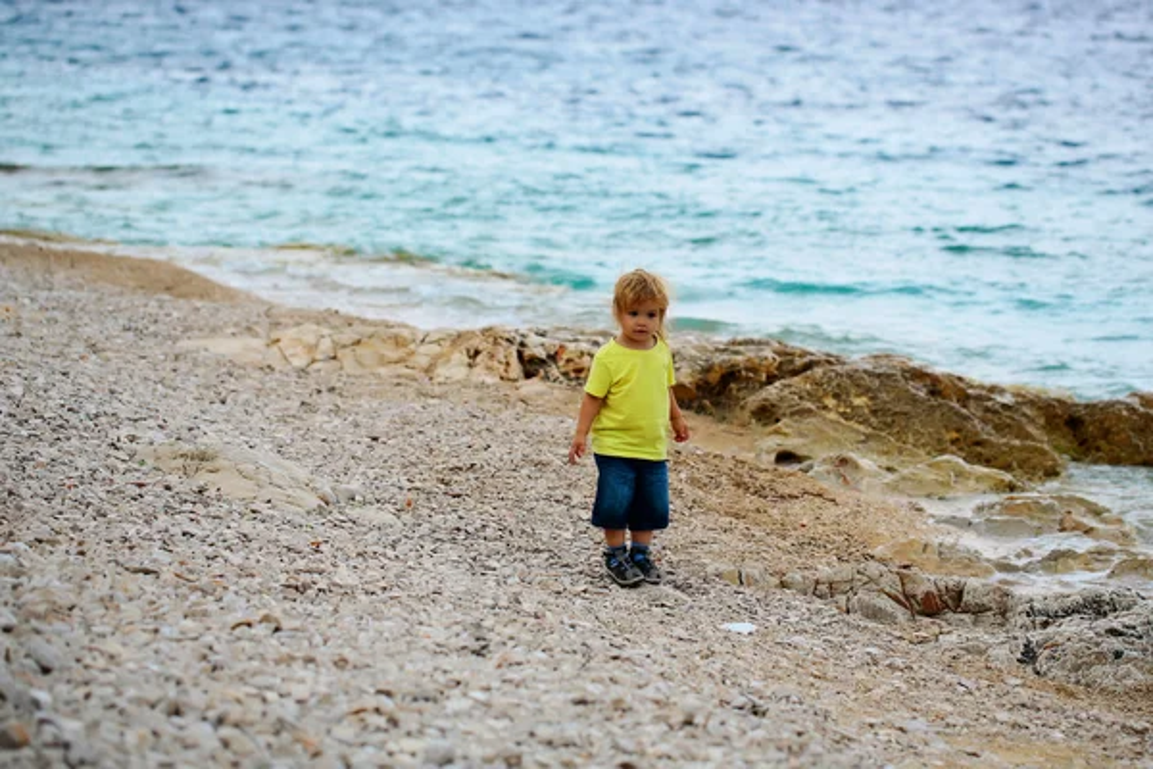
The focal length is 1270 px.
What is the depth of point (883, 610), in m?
6.121
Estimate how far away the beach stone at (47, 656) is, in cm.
373.8
